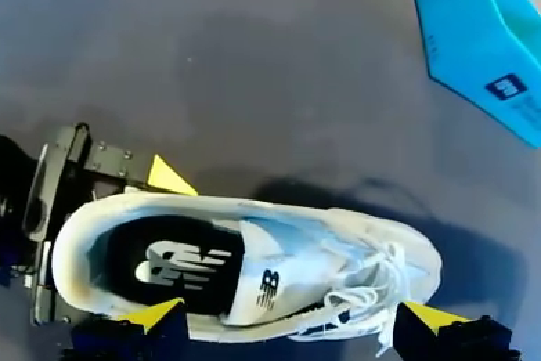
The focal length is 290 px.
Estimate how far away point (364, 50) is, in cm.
31.0
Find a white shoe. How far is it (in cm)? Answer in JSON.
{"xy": [259, 270], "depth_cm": 13.3}
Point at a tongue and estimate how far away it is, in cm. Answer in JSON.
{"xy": [289, 273], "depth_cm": 14.1}
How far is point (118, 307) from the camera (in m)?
0.113
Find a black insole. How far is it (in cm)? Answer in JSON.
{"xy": [154, 259], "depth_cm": 16.5}
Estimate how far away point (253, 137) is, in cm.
24.6
